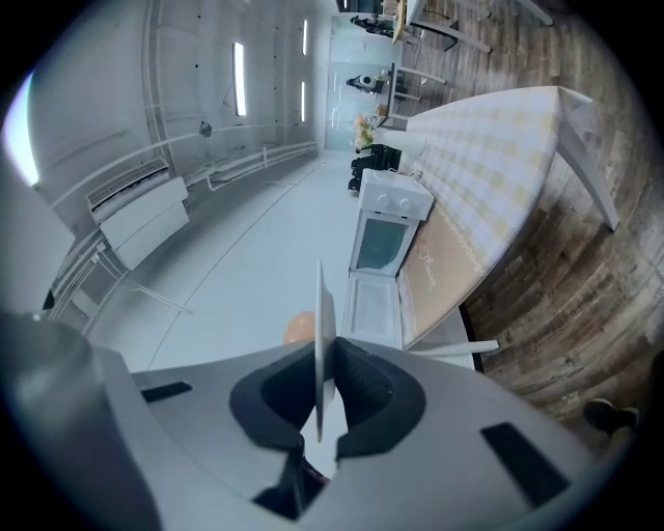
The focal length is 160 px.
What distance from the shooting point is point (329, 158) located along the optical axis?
505.0 centimetres

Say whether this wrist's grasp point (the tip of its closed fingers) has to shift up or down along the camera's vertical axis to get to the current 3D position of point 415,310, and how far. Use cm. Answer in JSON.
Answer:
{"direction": "down", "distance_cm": 12.1}

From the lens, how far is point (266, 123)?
3176mm

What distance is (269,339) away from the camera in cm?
80.9

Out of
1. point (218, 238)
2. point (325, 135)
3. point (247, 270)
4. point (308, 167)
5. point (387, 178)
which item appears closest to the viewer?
point (387, 178)

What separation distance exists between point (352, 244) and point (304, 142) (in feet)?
14.81

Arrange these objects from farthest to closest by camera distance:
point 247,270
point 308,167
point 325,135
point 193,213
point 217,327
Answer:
point 325,135 → point 308,167 → point 193,213 → point 247,270 → point 217,327

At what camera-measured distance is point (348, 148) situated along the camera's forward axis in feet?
15.55

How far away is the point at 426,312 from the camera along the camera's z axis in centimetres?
43.9

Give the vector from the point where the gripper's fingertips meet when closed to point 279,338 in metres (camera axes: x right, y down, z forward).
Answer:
(-0.290, 0.380, 0.714)

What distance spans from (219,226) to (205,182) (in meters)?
0.79

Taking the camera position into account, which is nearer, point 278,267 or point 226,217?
point 278,267

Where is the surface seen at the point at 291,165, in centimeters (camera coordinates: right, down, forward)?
(-116.8, -282.1, 401.7)

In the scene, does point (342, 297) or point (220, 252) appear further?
point (220, 252)

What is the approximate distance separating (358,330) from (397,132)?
86.6cm

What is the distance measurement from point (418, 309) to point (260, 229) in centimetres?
163.3

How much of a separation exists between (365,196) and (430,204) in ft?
0.73

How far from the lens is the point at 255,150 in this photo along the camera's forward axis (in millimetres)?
2511

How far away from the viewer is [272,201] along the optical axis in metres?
2.15

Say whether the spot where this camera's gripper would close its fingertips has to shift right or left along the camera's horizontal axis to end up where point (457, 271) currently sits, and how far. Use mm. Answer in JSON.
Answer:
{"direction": "right", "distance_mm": 319}

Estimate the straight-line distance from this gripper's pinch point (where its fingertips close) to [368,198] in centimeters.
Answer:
49.1

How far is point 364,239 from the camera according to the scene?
659 millimetres

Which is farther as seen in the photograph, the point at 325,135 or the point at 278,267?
the point at 325,135

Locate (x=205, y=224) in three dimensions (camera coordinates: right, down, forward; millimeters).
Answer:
(-1628, -500, 1682)

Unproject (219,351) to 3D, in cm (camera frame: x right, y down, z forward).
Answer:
(-64.6, 50.8, 71.8)

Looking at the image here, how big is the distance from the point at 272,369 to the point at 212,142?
3657mm

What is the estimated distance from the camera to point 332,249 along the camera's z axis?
4.637 ft
